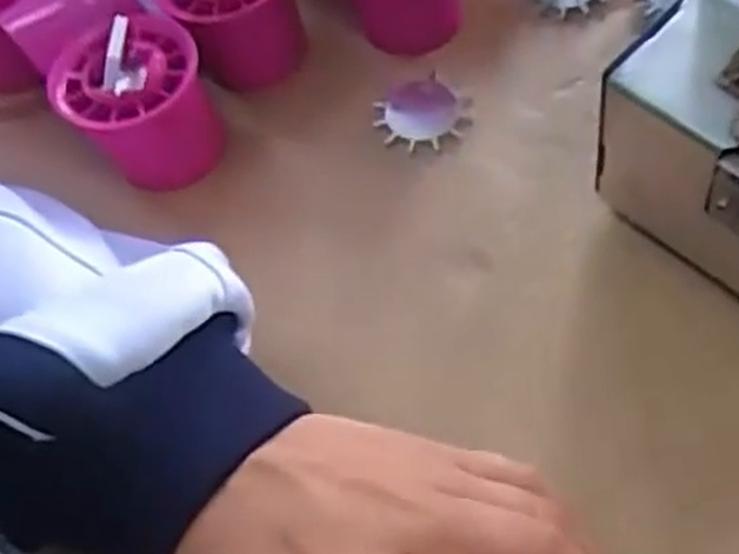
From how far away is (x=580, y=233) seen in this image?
1.123ft

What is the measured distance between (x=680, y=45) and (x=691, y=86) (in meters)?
0.016

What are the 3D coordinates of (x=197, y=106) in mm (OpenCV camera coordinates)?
(-68, -69, 373)

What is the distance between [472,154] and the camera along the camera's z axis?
37.2 cm

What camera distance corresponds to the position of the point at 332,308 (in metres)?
0.358

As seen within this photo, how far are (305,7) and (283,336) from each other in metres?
0.168

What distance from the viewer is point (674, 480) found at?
11.30 inches

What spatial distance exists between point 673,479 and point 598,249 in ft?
0.312

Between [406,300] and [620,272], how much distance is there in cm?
8.6

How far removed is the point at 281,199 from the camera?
1.260 ft

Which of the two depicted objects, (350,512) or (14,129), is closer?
(350,512)

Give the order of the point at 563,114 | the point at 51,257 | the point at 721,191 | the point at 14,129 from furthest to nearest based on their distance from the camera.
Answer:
the point at 14,129
the point at 563,114
the point at 51,257
the point at 721,191

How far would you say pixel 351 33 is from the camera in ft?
1.354

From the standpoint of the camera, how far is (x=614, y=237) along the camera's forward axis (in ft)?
1.104

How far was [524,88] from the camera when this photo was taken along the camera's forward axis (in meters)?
0.378

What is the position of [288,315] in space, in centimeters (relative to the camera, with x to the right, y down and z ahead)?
(-3.1, 1.5, 36.0)

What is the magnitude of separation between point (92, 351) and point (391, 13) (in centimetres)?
19.8

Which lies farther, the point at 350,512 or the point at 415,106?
the point at 415,106

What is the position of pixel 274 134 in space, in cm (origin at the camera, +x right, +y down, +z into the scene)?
(-4.0, -6.3, 40.1)

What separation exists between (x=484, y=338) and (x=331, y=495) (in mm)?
116

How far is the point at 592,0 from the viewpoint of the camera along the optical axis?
0.395 metres

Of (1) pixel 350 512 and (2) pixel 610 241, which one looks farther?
(2) pixel 610 241

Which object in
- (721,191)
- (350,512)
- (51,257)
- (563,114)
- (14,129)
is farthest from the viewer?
(14,129)
